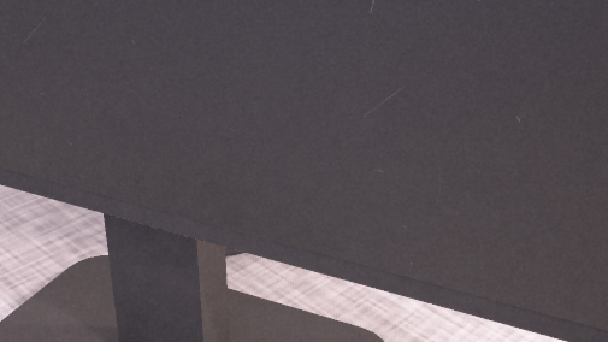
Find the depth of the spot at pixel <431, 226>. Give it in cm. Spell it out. Thirty-six centimetres.
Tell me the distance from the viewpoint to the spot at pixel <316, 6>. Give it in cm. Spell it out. Thirty-four centimetres.
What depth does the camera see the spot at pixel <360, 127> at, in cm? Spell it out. Thirty-five centimetres.
